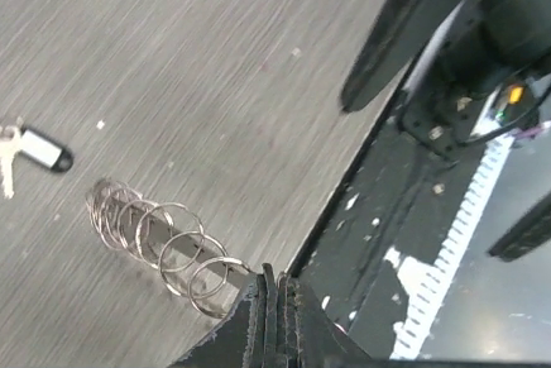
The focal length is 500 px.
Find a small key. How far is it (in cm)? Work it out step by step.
Pixel: (3, 141)
Edge pixels: (3, 127), (3, 190)
Span in pixels = 190 - 127 = 63 px
Physical span: about 4.8 cm
Distance from the camera = focal length * physical span / span in pixels = 500 * 4.8 / 63 = 38.1 cm
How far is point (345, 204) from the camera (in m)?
0.44
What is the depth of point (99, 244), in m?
0.37
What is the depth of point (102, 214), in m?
0.37
